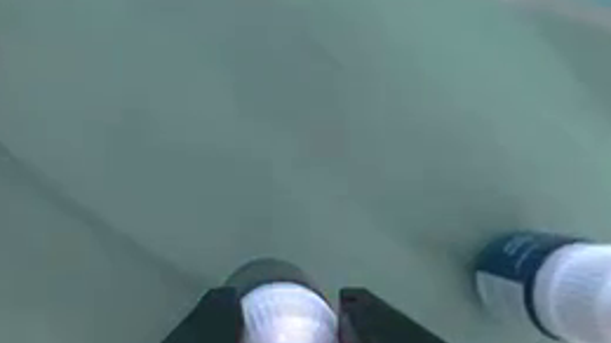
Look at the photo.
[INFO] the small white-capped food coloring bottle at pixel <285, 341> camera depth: 10.7 centimetres.
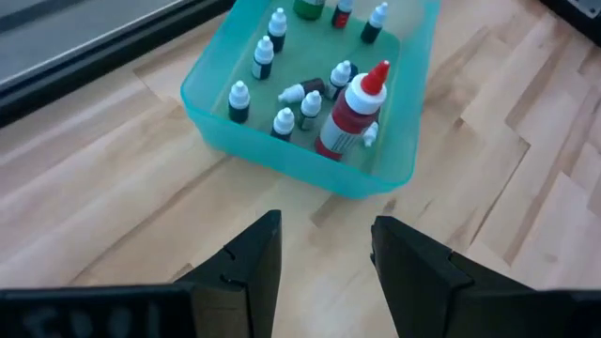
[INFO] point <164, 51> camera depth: 30.8 centimetres.
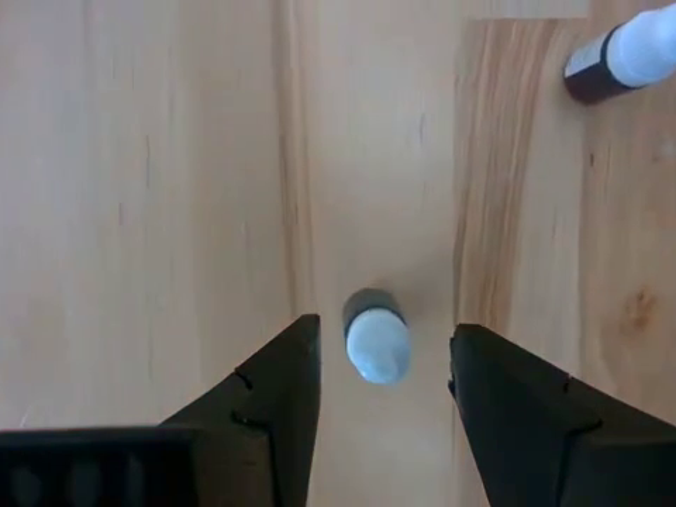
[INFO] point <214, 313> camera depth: 15.4 centimetres.
